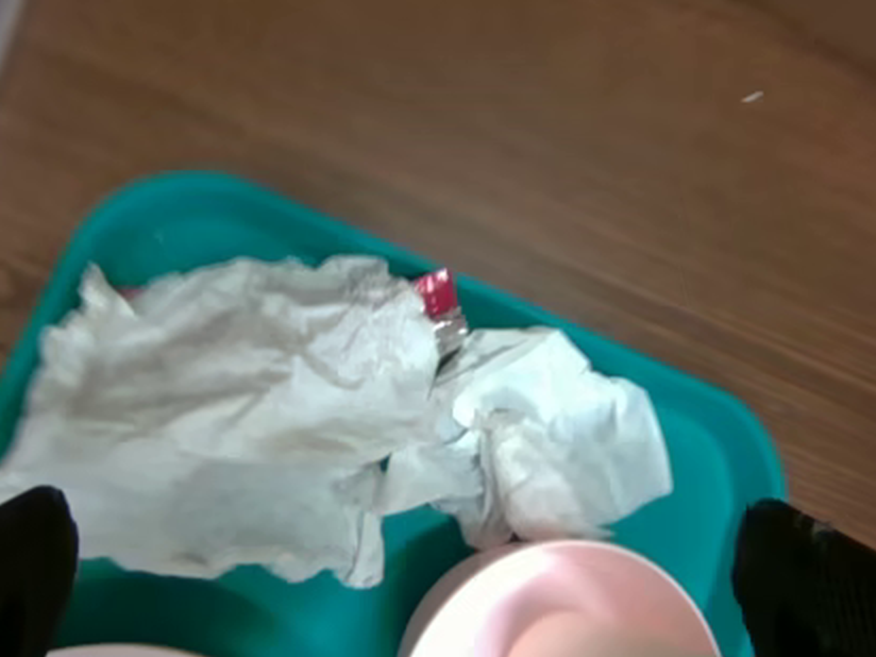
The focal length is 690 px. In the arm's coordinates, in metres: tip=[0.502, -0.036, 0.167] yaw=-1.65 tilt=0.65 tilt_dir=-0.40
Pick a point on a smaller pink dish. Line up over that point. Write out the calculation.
Smaller pink dish: at (579, 598)
Where the gripper would land: (307, 446)
Error right in the image ~ 0.104 m
Error up in the image ~ -0.058 m
Image right, in the arm's axes = (cos(yaw), sin(yaw)) = (cos(-1.65), sin(-1.65)) = (-0.079, -0.997)
Image up, in the arm's axes = (-sin(yaw), cos(yaw)) = (0.997, -0.079)
Move = error right * image right + error up * image up = 0.104 * (-0.079, -0.997) + (-0.058) * (0.997, -0.079) = (-0.066, -0.099) m
Target = tip + move = (0.502, -0.036) + (-0.066, -0.099) = (0.436, -0.135) m
Length of the move = sqrt((-0.066)**2 + (-0.099)**2) = 0.119 m
Lined up before the move (within 0.02 m)? 0.119 >= 0.02, so no
